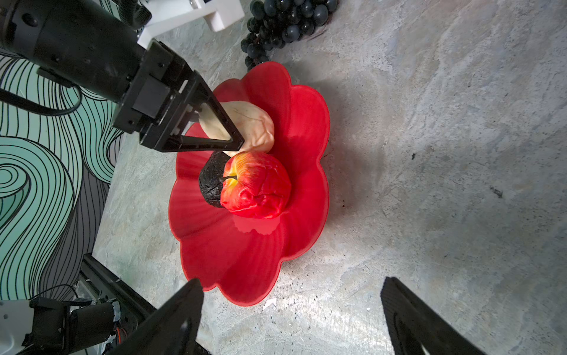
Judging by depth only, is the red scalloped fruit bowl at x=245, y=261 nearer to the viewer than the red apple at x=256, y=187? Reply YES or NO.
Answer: NO.
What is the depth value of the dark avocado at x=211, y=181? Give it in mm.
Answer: 248 mm.
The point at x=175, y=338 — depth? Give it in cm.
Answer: 7.9 cm.
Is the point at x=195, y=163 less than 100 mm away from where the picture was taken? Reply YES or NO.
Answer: NO.
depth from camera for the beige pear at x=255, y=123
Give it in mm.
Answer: 220 mm.
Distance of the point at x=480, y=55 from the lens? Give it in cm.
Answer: 17.1 cm.
